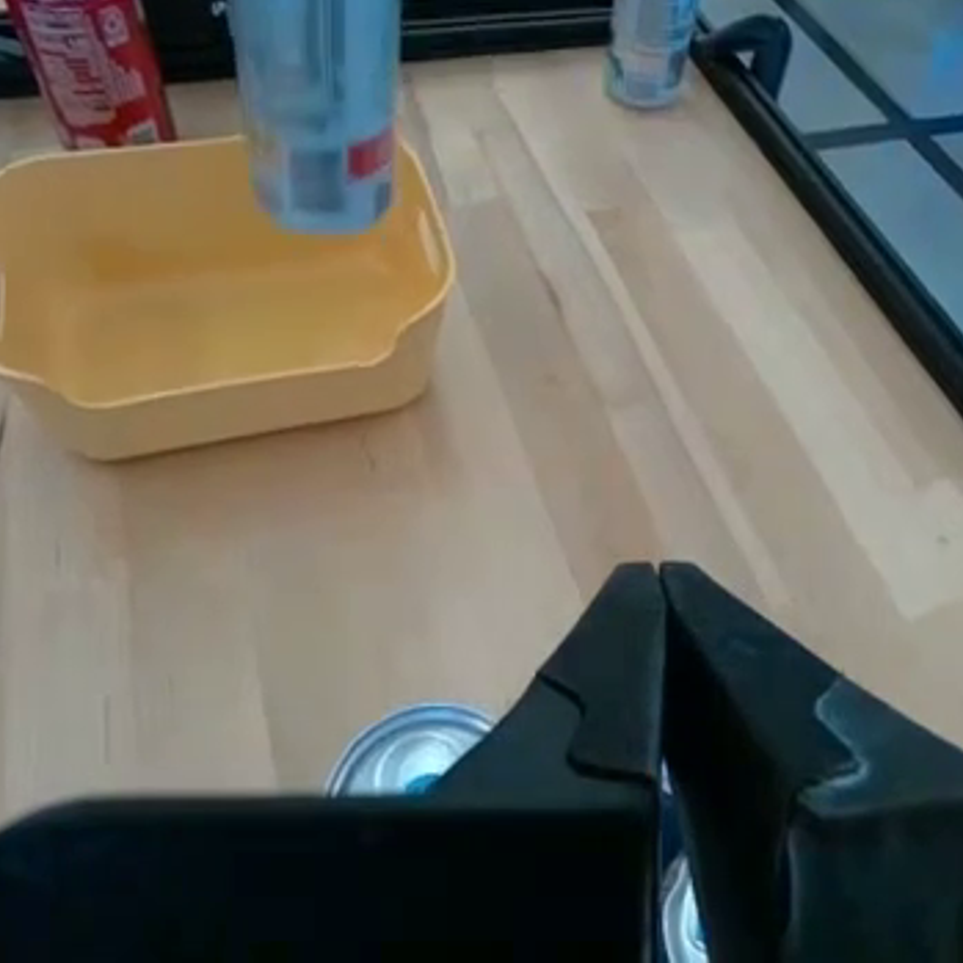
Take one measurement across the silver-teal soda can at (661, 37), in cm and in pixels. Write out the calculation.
Real size ≈ 5.1 cm
Opposite edges: (615, 30), (688, 42)
Size in the image = √((688 - 615)² + (42 - 30)²) = 74 px
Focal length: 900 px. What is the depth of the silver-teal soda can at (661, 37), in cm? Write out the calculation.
Depth = focal length · real size / size in the image = 900 · 5.1 / 74 = 62.0 cm
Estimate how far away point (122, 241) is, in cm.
46.3
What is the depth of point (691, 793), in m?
0.089
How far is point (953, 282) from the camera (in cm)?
190.9
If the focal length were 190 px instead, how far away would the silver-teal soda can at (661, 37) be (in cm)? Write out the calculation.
Depth = focal length · real size / size in the image = 190 · 5.1 / 74 = 13.1 cm
